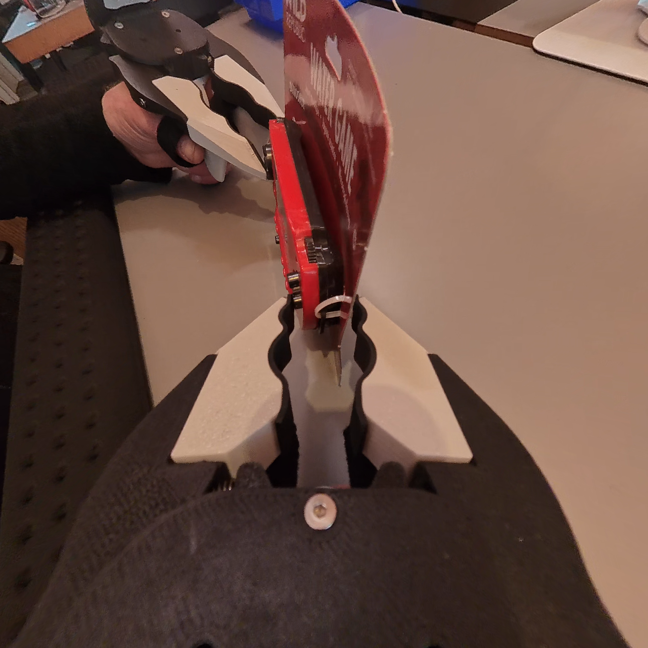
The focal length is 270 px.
In this photo, of the spot at pixel (x=145, y=263) and the spot at pixel (x=365, y=555), the one closer to the camera is the spot at pixel (x=365, y=555).
The estimated depth of the toy at (x=298, y=217) from the camera is 13.2 cm.
From the look of it, the spot at pixel (x=103, y=167) is 30.0 cm from the camera.
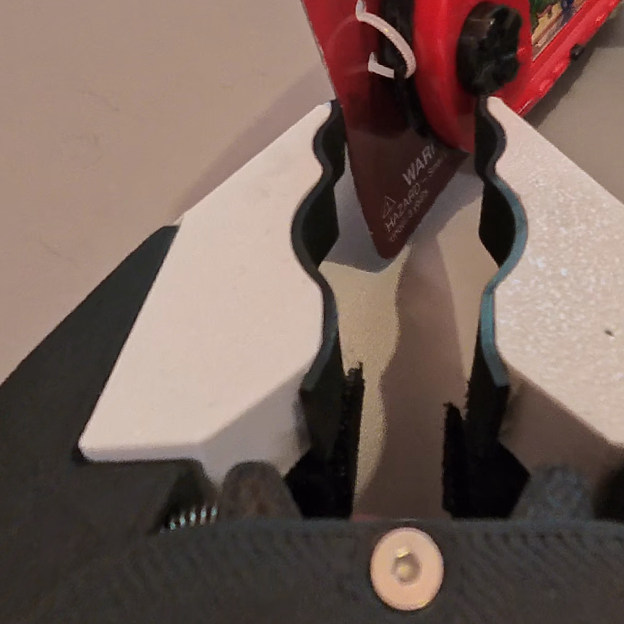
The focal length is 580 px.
In this photo, of the spot at pixel (x=553, y=458) and the spot at pixel (x=388, y=353), the one closer to the camera is the spot at pixel (x=553, y=458).
The estimated depth of the spot at pixel (x=177, y=234) from the camera is 9.6 cm.
From the look of it, the spot at pixel (x=556, y=522) is 5.5 cm from the camera.
